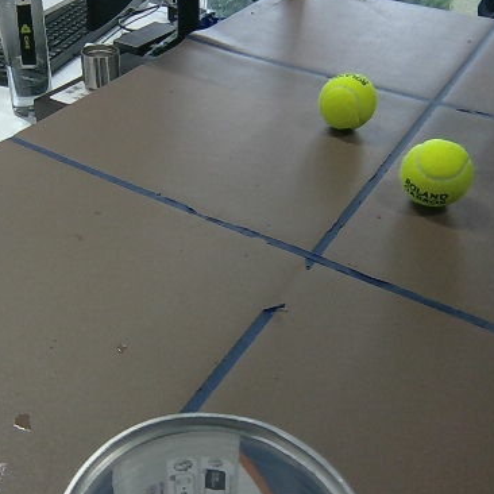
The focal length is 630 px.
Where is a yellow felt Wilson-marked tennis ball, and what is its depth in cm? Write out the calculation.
Position in the image: (436, 173)
Edges: (424, 142), (449, 203)
Size in the image = √((449 − 424)² + (203 − 142)²) = 66 px
True size ≈ 6.6 cm
Distance from the camera = focal length × true size / size in the image = 630 × 6.6 / 66 = 63.0 cm
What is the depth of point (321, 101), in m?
0.76
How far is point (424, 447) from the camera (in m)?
0.42
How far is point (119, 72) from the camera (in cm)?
96.0
